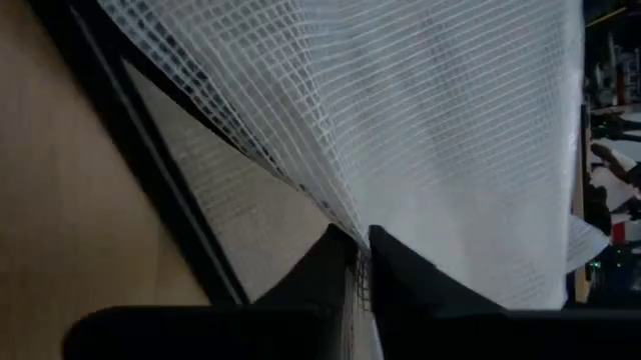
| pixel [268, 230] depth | 14.0 cm |
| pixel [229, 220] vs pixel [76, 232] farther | pixel [229, 220] |
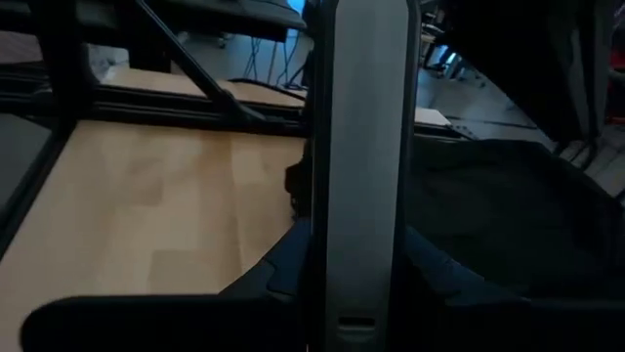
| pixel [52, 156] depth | 37.7 cm |
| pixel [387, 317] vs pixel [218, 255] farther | pixel [218, 255] |
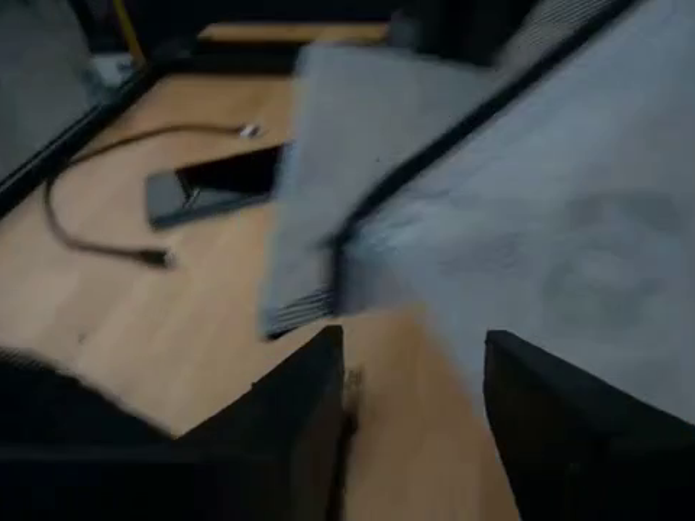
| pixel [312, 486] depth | 6.5 cm |
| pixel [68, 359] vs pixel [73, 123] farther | pixel [73, 123] |
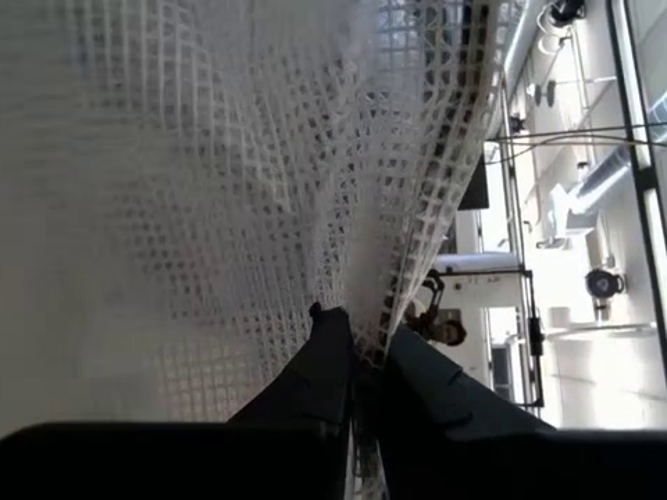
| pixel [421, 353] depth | 8.0 cm |
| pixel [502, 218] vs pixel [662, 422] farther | pixel [502, 218] |
